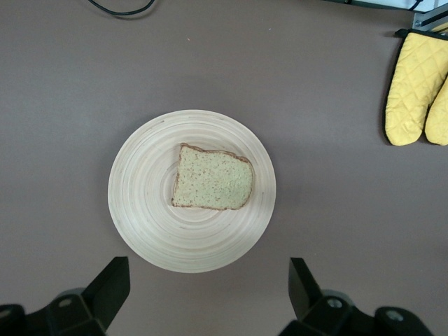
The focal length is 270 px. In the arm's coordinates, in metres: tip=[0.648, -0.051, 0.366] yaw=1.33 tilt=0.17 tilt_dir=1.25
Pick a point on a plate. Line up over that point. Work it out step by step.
Plate: at (140, 203)
Where the gripper would land: (189, 186)
Error right in the image ≈ -0.091 m
Error up in the image ≈ -0.027 m
Image right, in the arm's axes = (cos(yaw), sin(yaw)) = (cos(1.33), sin(1.33)) = (0.238, 0.971)
Image up, in the arm's axes = (-sin(yaw), cos(yaw)) = (-0.971, 0.238)
Move = error right × image right + error up × image up = -0.091 × (0.238, 0.971) + (-0.027) × (-0.971, 0.238) = (0.005, -0.095) m
Target = tip + move = (0.648, -0.051) + (0.005, -0.095) = (0.653, -0.146) m
Length of the move = √(0.005² + (-0.095)²) = 0.095 m
Lined up before the move (within 0.02 m)? 0.095 ≥ 0.02, so no
